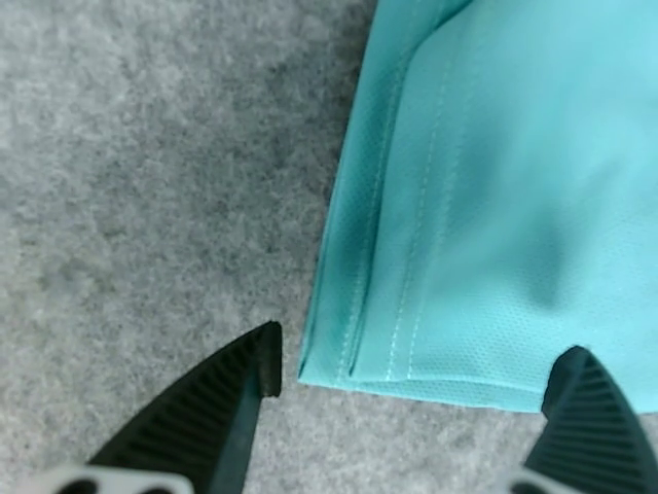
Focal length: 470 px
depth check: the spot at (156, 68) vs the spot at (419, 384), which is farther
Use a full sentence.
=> Between the spot at (156, 68) and the spot at (419, 384), the object deeper in the scene is the spot at (419, 384).
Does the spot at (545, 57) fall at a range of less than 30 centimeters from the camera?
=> yes
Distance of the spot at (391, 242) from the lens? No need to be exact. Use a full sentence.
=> From where the picture was taken, the spot at (391, 242) is about 12 centimeters away.
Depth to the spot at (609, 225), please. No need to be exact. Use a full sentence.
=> Looking through the camera, the spot at (609, 225) is about 13 centimeters away.
